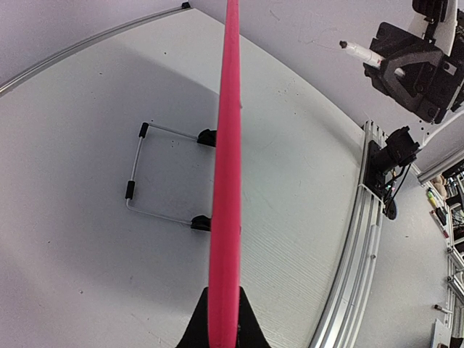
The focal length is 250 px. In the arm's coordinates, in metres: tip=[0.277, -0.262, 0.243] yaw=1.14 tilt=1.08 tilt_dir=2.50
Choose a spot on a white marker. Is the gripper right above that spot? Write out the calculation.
White marker: at (365, 54)
Going straight down, the gripper lands at: (159, 306)
Error right in the image ≈ 0.063 m
Error up in the image ≈ 0.117 m
Image right, in the arm's axes = (cos(yaw), sin(yaw)) = (cos(1.14), sin(1.14)) = (0.418, 0.909)
Image up, in the arm's axes = (-sin(yaw), cos(yaw)) = (-0.909, 0.418)
Move = error right · image right + error up · image up = 0.063 · (0.418, 0.909) + 0.117 · (-0.909, 0.418) = (-0.080, 0.106) m
New position = tip + move = (0.277, -0.262) + (-0.080, 0.106) = (0.197, -0.156) m
Distance to move = √((-0.080)² + 0.106²) = 0.133 m
Lined up (within 0.02 m)? 0.133 ≥ 0.02, so no
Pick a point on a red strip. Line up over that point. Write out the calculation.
Red strip: at (225, 253)
Going straight down, the gripper lands at: (159, 306)
Error right in the image ≈ -0.020 m, ignoring height (the point only appears right of the landing spot because of the viewpoint)
Error up in the image ≈ 0.004 m
Image right, in the arm's axes = (cos(yaw), sin(yaw)) = (cos(1.14), sin(1.14)) = (0.418, 0.909)
Image up, in the arm's axes = (-sin(yaw), cos(yaw)) = (-0.909, 0.418)
Move = error right · image right + error up · image up = -0.020 · (0.418, 0.909) + 0.004 · (-0.909, 0.418) = (-0.012, -0.017) m
New position = tip + move = (0.277, -0.262) + (-0.012, -0.017) = (0.265, -0.279) m
Distance to move = √((-0.012)² + (-0.017)²) = 0.021 m
Already lined up (within 0.02 m)? 0.021 ≥ 0.02, so no
